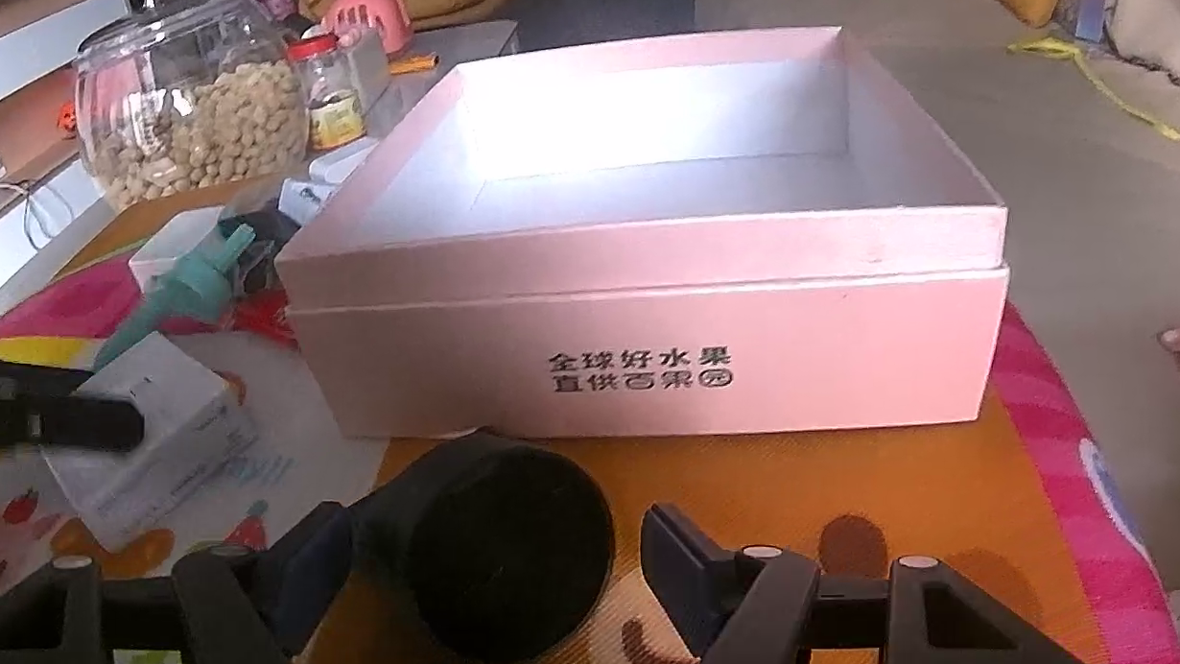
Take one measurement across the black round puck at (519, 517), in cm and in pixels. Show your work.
True size ≈ 4.1 cm
Opposite edges: (416, 612), (577, 465)
Apparent size = √((577 - 416)² + (612 - 465)²) = 218 px
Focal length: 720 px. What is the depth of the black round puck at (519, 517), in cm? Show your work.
Depth = focal length · true size / apparent size = 720 · 4.1 / 218 = 13.5 cm
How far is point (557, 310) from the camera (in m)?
0.185
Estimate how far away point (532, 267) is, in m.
0.181
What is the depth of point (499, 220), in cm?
32.2
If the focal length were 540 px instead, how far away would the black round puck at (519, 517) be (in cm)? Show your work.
Depth = focal length · true size / apparent size = 540 · 4.1 / 218 = 10.2 cm
